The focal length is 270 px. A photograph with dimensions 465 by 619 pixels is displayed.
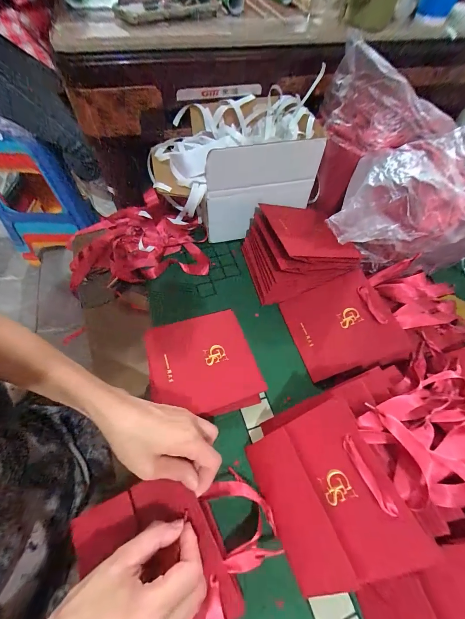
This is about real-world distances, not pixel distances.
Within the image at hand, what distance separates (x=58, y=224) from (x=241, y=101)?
0.812 metres

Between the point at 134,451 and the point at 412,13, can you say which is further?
the point at 412,13

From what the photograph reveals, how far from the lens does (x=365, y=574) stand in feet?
0.758

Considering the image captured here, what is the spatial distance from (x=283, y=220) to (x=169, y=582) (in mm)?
445

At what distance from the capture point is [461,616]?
0.706 feet

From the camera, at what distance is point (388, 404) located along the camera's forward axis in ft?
0.896

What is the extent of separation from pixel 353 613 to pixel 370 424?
18.0cm

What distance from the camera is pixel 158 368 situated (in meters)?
0.363

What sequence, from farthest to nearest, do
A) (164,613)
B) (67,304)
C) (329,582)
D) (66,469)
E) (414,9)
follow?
(67,304)
(414,9)
(66,469)
(329,582)
(164,613)

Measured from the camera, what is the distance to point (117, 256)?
1.576 ft

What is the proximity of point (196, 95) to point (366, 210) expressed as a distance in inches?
13.84

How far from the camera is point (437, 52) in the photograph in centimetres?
52.5

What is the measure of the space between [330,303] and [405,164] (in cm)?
20.2

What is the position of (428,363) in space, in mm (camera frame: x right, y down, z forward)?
(259, 71, 352)

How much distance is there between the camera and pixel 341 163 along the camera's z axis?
449mm

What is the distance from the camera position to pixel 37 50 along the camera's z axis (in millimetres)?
621

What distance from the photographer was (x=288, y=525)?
269mm

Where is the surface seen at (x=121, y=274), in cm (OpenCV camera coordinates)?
(-20.0, -6.3, 47.9)

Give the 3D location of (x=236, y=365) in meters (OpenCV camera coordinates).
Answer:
(0.005, 0.079, 0.373)

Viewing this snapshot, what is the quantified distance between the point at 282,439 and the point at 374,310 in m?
0.221

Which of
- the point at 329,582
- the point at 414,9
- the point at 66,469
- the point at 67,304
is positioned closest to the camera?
the point at 329,582

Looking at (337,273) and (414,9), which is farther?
(414,9)

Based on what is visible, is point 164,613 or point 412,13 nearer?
point 164,613
